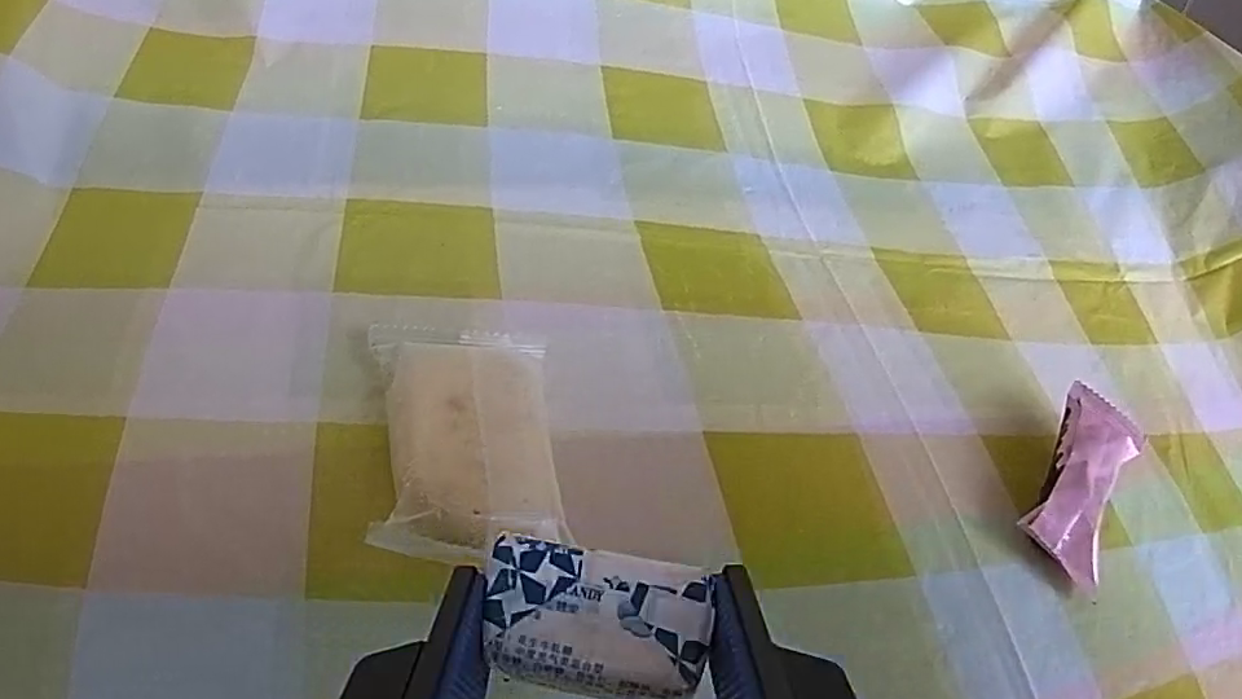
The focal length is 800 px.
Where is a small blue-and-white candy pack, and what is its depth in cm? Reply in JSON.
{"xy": [598, 629], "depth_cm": 11.3}
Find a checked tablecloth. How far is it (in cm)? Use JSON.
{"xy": [208, 155], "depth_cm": 27.9}
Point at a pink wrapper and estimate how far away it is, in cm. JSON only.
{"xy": [1084, 486], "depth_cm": 23.1}
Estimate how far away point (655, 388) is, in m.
0.250
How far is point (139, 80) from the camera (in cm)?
28.8
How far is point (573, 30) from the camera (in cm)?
37.6
